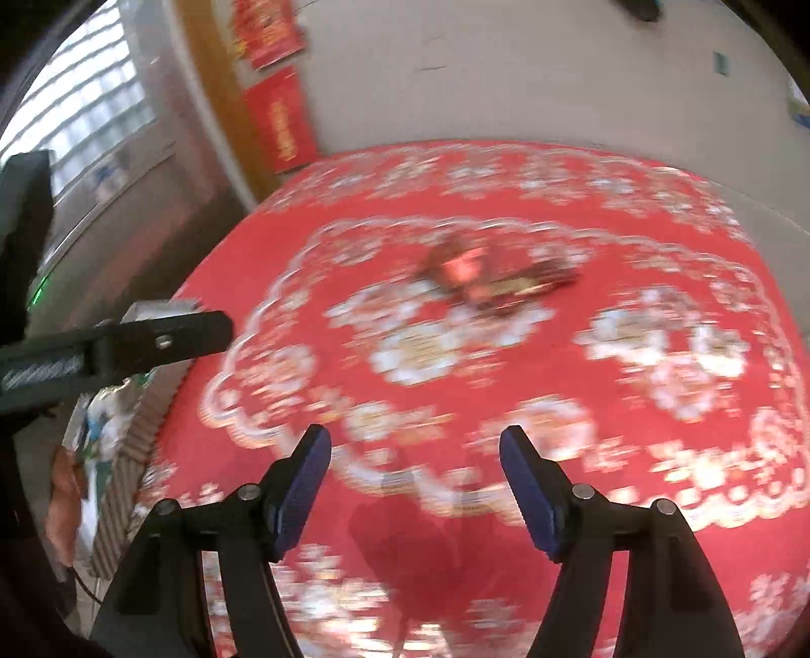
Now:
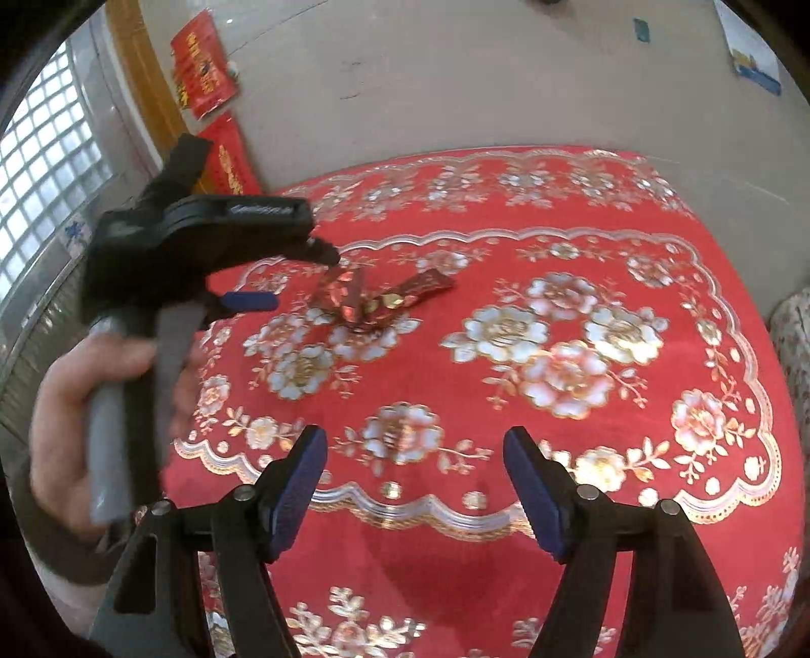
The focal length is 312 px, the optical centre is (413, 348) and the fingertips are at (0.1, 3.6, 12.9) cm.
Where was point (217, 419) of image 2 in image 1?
[300, 400]
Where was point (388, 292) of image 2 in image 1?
[512, 277]
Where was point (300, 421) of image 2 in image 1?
[429, 410]
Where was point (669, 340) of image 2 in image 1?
[748, 361]
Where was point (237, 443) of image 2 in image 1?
[336, 431]
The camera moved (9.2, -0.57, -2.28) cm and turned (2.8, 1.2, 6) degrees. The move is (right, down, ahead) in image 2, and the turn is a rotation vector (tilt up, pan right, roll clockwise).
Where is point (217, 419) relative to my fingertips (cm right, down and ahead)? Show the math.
Same point in image 1: (300, 400)
Lens distortion: too large to triangulate
Estimated depth ~ 23.4 cm
Right of the camera ~ -17.5 cm
Down from the camera ~ 6.4 cm
Offset = (right, down, depth) - fingertips = (-17.5, 6.4, 23.4) - (0.1, 3.6, 12.9) = (-17.6, 2.8, 10.5) cm
Would closing now pinch that exact spot? no
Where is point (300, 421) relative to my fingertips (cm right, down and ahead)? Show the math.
Same point in image 1: (429, 410)
Lens distortion: small
Without the rotation = (429, 410) rotated by (-2.8, -1.2, -6) degrees = (430, 424)
Disparity in x = 430 - 300 = 130 px
Pixels from centre = 430 - 413 = 17 px
Depth = (focal length * move right - pixels from centre * move ahead) / disparity = (312 * 9.2 - 17 * (-2.28)) / 130 = (2870.4 - (-38.76)) / 130 = 2909.16 / 130 = 22.4 cm
Right of the camera ~ -8.7 cm
Down from the camera ~ 5.6 cm
Offset = (right, down, depth) - fingertips = (-8.7, 5.6, 22.4) - (0.1, 3.6, 12.9) = (-8.8, 2.0, 9.5) cm
Would closing now pinch that exact spot? no
